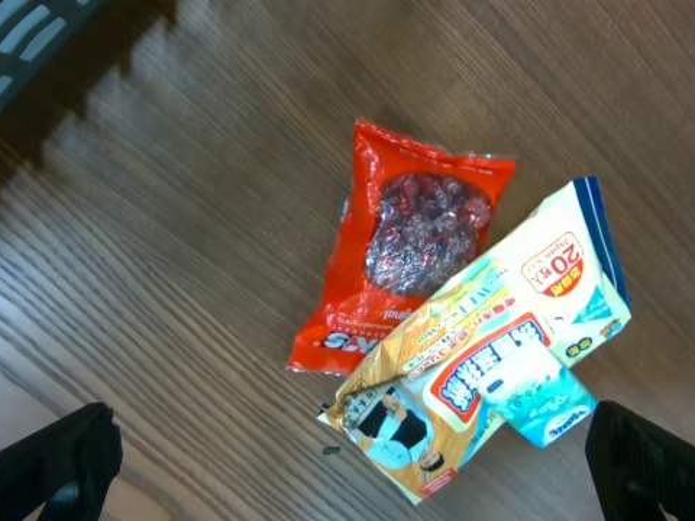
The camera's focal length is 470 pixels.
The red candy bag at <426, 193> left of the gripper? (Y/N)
N.
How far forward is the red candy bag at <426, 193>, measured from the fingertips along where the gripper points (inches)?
7.7
